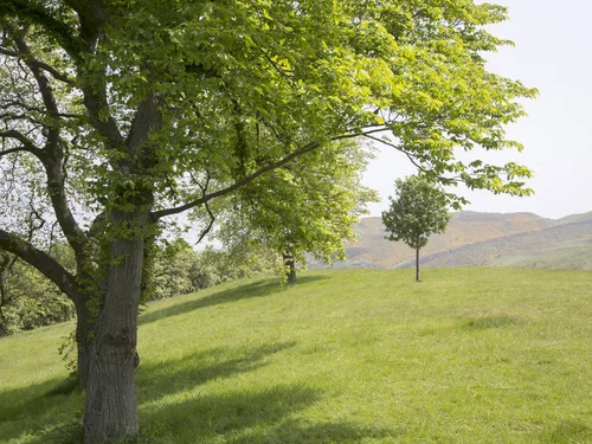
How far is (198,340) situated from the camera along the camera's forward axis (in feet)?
81.8

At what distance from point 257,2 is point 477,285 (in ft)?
93.1

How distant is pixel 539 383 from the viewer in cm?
1251

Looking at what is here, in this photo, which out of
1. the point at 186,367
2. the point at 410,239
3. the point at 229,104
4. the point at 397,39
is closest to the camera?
the point at 229,104

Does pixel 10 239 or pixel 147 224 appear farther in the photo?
pixel 10 239

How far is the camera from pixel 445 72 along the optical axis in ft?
32.0

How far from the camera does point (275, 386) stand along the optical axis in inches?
558

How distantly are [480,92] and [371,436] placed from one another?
23.8 feet

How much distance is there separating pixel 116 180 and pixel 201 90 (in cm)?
234

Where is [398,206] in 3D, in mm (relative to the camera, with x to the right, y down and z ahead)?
(8203, -1233, 39160)

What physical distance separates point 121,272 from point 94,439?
3.53 metres

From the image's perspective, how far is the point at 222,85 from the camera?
9.06 metres

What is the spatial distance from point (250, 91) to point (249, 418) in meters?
7.62

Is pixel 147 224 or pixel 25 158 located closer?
pixel 147 224

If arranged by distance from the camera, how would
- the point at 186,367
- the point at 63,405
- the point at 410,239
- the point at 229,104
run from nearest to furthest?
the point at 229,104, the point at 63,405, the point at 186,367, the point at 410,239

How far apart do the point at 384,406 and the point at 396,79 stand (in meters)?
7.50

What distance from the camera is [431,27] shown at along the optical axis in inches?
549

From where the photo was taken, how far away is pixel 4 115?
47.8ft

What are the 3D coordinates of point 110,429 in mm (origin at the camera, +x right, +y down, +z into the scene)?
(-3909, 4369, 10114)

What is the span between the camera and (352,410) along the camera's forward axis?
38.0ft

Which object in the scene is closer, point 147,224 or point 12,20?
point 147,224

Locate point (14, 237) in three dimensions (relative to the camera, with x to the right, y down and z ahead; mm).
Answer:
(-8271, 453, 14071)

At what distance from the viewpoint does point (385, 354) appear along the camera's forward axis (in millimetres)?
16600
